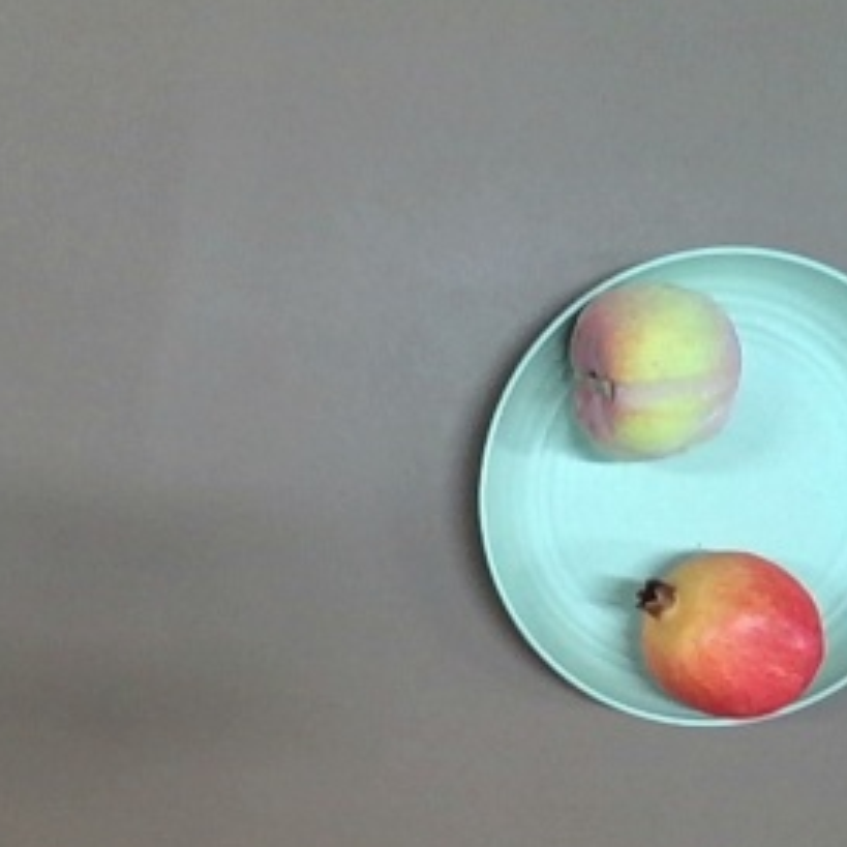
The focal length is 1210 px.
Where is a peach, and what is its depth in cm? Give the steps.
Position in the image: (656, 355)
Edge pixels: (654, 283), (654, 457)
Apparent span = 457 - 283 = 174 px
True span ≈ 7.4 cm
Depth = focal length · true span / apparent span = 1210 · 7.4 / 174 = 51.5 cm
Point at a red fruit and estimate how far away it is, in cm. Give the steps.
Position in the image: (733, 634)
Edge pixels: (642, 646), (821, 623)
Apparent span = √((821 - 642)² + (646 - 623)²) = 180 px
True span ≈ 7.7 cm
Depth = focal length · true span / apparent span = 1210 · 7.7 / 180 = 51.8 cm
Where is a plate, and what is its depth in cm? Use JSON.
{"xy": [829, 479], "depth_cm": 57.8}
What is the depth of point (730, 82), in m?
0.555
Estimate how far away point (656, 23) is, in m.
0.553
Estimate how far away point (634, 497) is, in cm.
58.4
